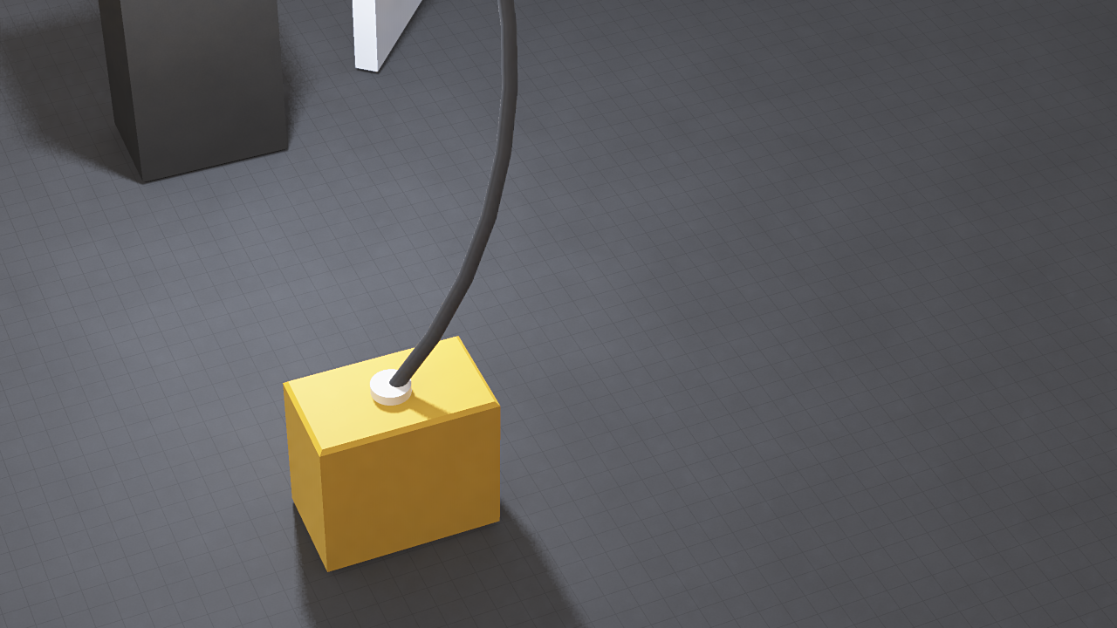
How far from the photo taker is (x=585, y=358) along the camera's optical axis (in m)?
1.165

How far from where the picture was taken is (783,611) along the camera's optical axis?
3.403ft

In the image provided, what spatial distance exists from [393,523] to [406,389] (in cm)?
6.7

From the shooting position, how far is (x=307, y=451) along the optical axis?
102.0 cm

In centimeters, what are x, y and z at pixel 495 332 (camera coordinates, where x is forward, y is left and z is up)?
(117.8, 3.3, -1.0)

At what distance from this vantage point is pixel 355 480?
1.016 meters

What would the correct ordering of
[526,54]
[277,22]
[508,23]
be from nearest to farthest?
[508,23] → [277,22] → [526,54]

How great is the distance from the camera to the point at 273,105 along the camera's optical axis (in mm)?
1268

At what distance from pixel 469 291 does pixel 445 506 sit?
182mm

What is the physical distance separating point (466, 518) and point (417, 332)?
14.6cm

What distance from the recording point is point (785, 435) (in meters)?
1.125

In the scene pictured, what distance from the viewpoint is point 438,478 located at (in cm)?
103.8

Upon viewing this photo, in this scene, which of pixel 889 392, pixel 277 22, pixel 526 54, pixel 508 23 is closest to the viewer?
pixel 508 23

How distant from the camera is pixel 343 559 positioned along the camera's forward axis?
1046 mm

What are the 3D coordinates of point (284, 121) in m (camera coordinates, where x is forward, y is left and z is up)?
(1.278, 0.154, 0.109)

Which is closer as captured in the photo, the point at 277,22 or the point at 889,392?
the point at 889,392

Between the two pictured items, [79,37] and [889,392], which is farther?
[79,37]

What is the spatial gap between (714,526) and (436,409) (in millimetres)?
153

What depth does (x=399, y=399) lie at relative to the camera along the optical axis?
1019mm

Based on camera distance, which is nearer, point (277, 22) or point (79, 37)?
point (277, 22)

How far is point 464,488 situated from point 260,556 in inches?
3.98

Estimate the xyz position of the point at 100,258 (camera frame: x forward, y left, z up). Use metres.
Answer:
(1.217, 0.246, 0.030)
